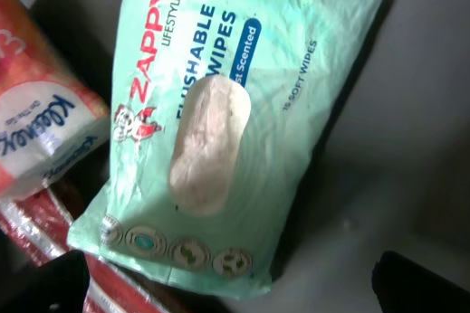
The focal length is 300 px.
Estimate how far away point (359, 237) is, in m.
0.119
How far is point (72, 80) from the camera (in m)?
0.112
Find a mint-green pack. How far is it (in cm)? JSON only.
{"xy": [281, 44], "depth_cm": 8.7}
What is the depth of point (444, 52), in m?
0.101
